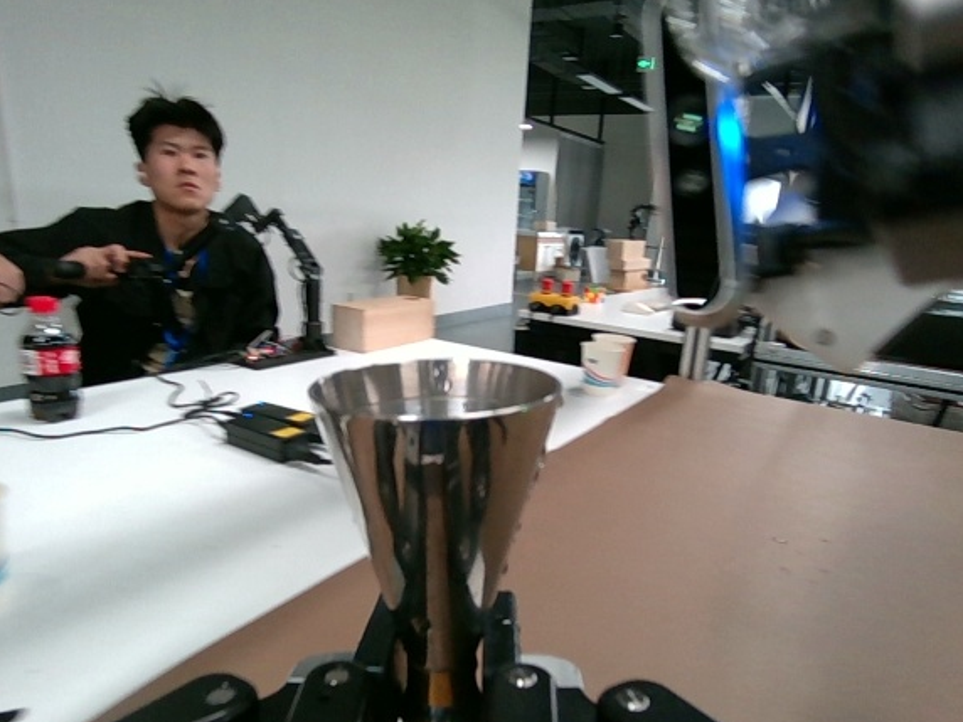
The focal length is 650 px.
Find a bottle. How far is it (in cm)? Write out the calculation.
Location: (49, 347)
Edge pixels: (51, 297), (51, 421)
Apparent size = 421 - 297 = 124 px
Physical size ≈ 15.9 cm
Depth = focal length * physical size / apparent size = 650 * 15.9 / 124 = 83.3 cm
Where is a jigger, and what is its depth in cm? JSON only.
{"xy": [435, 443], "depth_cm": 10.2}
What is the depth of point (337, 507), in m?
0.658
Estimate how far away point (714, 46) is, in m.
0.219
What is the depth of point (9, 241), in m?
1.224
